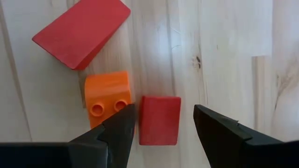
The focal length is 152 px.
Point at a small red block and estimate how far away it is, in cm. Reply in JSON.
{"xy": [160, 120], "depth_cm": 10.9}
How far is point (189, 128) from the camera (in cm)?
13.7
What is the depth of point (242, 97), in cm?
14.1
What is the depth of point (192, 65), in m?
0.131
